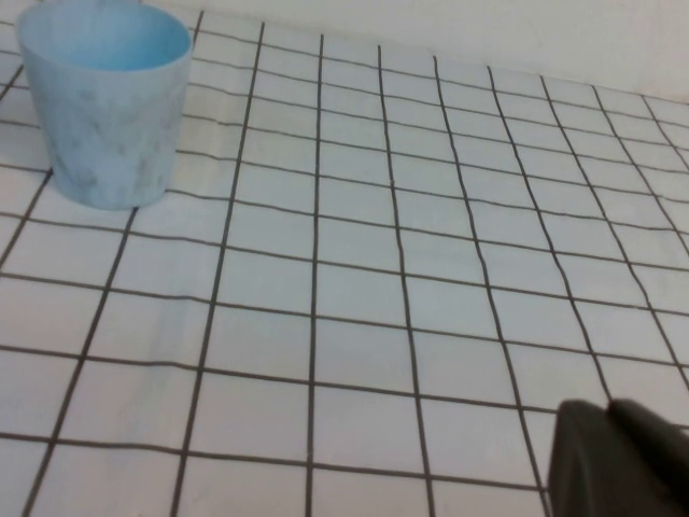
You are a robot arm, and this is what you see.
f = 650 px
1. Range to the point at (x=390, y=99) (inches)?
19.7 in
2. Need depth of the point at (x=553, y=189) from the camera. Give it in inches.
18.0 in
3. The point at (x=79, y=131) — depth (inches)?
11.8 in
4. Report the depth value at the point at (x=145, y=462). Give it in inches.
9.8 in
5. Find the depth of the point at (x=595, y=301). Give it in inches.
14.8 in
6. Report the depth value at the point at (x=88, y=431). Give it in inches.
10.0 in
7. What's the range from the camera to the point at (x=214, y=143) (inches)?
16.1 in
